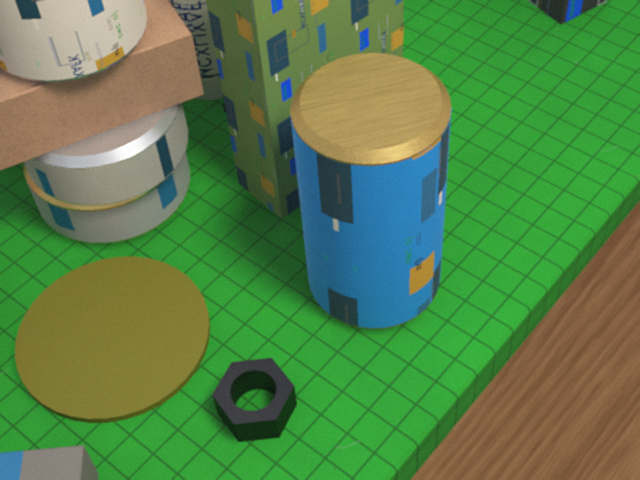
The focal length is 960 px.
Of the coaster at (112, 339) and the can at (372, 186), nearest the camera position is the can.
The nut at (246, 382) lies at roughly 442 mm from the camera.
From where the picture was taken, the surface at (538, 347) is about 1286 mm away.
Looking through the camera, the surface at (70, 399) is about 447 mm away.
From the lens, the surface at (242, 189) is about 531 mm away.
